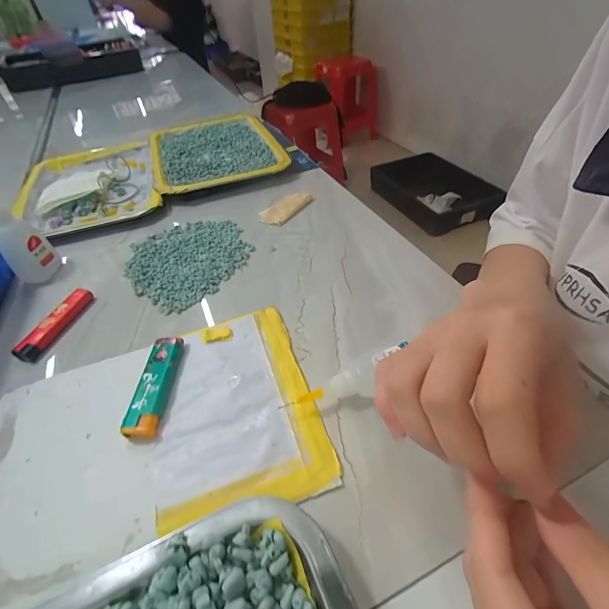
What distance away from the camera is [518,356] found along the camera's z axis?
0.427 feet

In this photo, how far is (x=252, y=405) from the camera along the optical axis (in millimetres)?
239

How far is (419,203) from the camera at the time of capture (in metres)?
1.970

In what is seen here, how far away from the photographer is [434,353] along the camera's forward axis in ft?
0.499

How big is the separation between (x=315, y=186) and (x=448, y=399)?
1.277 feet

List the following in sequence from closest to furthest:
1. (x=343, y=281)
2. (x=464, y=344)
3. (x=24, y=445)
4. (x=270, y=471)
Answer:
1. (x=464, y=344)
2. (x=270, y=471)
3. (x=24, y=445)
4. (x=343, y=281)

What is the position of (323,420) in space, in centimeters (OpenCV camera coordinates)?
(1.3, 7.8, 23.1)

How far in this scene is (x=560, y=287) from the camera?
23.3cm

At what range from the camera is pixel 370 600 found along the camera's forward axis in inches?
6.50

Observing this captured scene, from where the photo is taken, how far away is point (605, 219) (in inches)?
8.19

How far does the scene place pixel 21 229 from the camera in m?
0.345

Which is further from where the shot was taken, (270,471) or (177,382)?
(177,382)

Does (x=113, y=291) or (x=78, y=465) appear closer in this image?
(x=78, y=465)

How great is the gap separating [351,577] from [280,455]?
70 millimetres

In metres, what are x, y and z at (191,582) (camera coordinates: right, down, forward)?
(-0.051, 0.125, 0.155)

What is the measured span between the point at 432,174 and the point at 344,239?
1983mm

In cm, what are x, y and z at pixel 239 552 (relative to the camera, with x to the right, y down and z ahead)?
(-3.1, 11.8, 16.5)

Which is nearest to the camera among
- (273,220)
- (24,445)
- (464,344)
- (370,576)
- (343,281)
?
(464,344)

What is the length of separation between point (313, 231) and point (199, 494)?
0.281 m

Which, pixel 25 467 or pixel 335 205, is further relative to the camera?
pixel 335 205

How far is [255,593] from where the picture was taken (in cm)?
15.5

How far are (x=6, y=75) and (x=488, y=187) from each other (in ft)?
6.600

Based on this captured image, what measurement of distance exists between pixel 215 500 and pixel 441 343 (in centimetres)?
15.3
